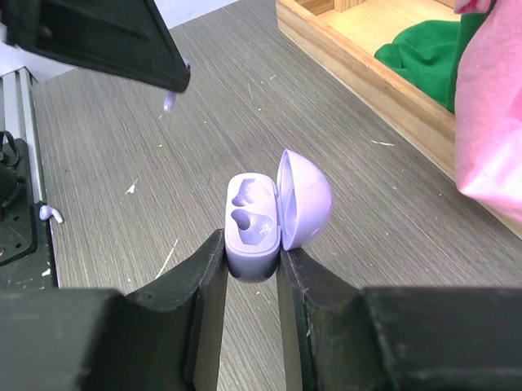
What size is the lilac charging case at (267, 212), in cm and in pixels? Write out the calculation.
True size ≈ 4.5 cm
Endpoints: (226, 249), (317, 169)
Apparent size = sqrt((317 - 226)^2 + (249 - 169)^2) = 121 px
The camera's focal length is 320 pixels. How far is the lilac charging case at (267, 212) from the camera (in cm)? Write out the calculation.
Depth = focal length * true size / apparent size = 320 * 4.5 / 121 = 11.9 cm
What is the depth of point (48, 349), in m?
0.030
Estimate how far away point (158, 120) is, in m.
0.434
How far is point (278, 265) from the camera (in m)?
0.120
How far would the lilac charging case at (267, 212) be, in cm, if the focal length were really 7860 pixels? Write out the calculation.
Depth = focal length * true size / apparent size = 7860 * 4.5 / 121 = 292.3 cm
